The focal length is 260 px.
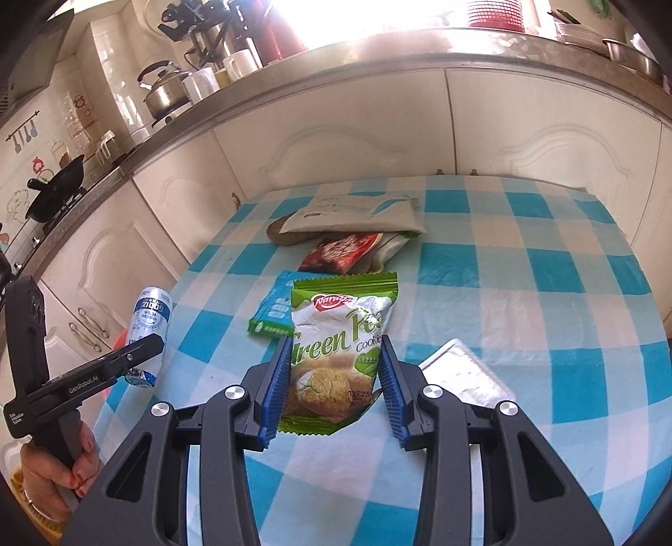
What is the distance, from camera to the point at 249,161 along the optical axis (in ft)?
1.390

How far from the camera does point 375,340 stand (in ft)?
0.351

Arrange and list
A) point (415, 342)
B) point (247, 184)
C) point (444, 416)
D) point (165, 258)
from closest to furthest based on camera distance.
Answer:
point (444, 416) < point (415, 342) < point (247, 184) < point (165, 258)

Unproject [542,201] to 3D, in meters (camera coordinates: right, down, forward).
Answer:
(0.263, -0.099, 0.244)

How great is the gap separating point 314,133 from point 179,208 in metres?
0.464

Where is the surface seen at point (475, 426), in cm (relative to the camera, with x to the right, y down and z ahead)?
(4.2, 4.6, 6.2)

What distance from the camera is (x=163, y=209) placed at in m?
0.619

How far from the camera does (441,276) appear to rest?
0.213 meters

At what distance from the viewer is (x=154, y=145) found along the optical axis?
0.415 m

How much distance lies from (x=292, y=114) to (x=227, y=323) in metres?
0.314

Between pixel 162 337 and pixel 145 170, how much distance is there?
59.4 centimetres

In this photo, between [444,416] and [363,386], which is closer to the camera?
[444,416]

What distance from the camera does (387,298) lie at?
122 millimetres

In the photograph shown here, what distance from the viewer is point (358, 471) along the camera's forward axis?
0.405ft

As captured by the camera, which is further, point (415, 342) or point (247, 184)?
point (247, 184)

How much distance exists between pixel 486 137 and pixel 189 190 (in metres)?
0.619

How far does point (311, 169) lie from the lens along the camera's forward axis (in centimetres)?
40.6
